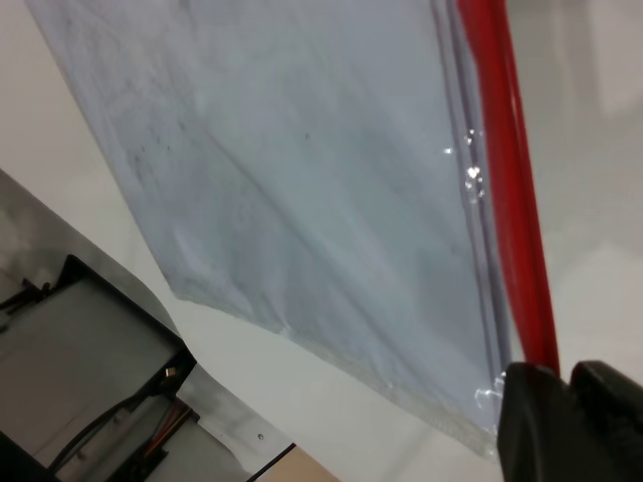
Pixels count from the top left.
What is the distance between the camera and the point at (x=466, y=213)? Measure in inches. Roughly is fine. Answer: The z-distance from the camera to the point at (x=466, y=213) is 9 inches.
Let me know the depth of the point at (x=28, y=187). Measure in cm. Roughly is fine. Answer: Along the camera's viewing axis, the point at (x=28, y=187) is 32 centimetres out.
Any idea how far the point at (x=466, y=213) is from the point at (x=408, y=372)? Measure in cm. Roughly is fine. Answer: The segment joining the point at (x=466, y=213) and the point at (x=408, y=372) has a length of 8 centimetres.
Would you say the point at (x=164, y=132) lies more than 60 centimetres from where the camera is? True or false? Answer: false
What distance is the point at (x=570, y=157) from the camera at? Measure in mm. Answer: Measured from the camera, the point at (x=570, y=157) is 211 millimetres away.
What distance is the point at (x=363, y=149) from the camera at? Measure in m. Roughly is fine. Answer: In camera coordinates, the point at (x=363, y=149) has a depth of 0.24 metres.
